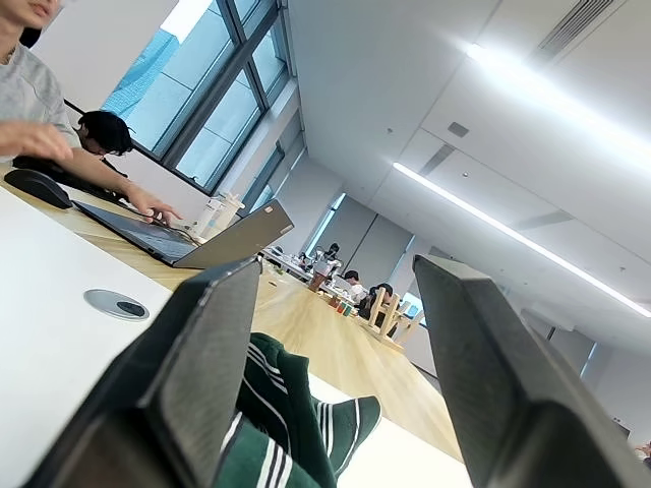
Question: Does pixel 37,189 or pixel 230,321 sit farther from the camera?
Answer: pixel 37,189

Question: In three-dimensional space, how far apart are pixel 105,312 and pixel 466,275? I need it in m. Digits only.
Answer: 0.313

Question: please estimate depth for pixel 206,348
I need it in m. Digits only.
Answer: 0.070

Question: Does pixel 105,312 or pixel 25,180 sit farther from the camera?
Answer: pixel 25,180

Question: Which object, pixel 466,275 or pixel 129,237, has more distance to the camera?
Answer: pixel 129,237

